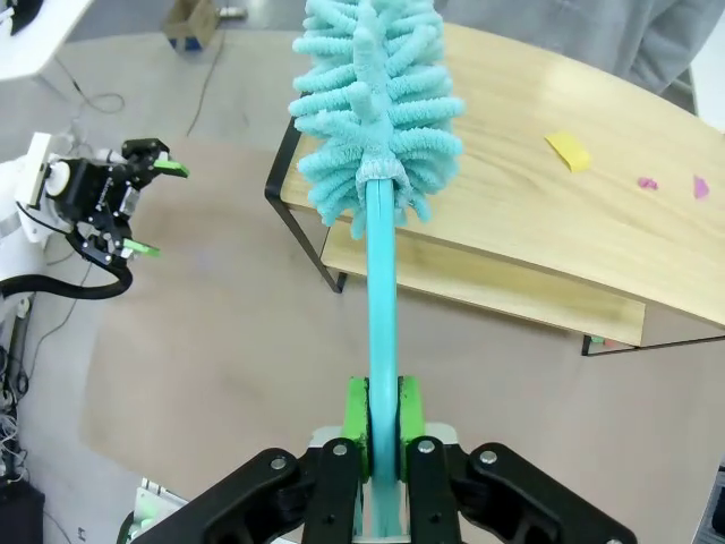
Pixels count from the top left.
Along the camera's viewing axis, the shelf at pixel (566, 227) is 10 in out.
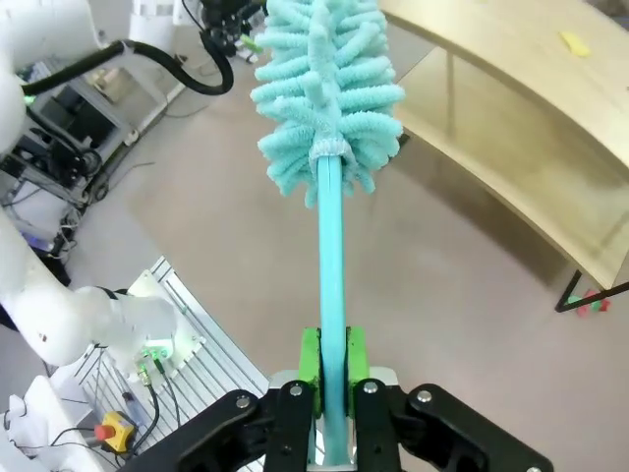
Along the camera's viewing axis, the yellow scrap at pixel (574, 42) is 9 in out.
